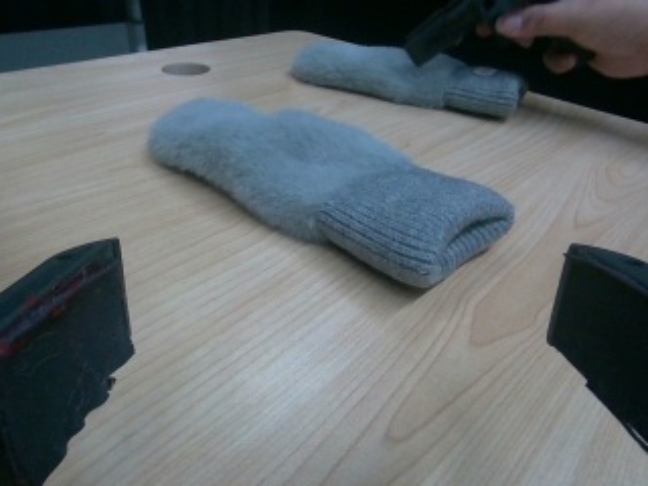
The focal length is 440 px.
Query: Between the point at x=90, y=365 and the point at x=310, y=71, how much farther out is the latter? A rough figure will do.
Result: Roughly 36 centimeters
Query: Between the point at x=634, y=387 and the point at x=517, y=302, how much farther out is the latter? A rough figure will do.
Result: Roughly 12 centimeters
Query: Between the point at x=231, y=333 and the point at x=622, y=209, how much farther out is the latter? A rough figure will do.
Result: Roughly 11 centimeters
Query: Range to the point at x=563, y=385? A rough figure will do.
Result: Roughly 17 centimeters
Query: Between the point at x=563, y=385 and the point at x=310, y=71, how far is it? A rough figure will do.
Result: Roughly 36 centimeters
